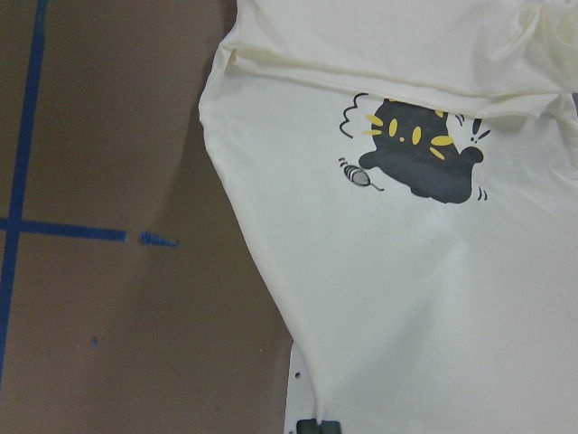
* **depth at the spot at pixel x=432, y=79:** 18.6in
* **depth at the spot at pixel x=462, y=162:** 19.3in
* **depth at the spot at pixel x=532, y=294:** 20.2in
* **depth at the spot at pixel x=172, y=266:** 15.9in
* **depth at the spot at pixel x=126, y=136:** 15.2in
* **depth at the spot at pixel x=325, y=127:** 17.3in
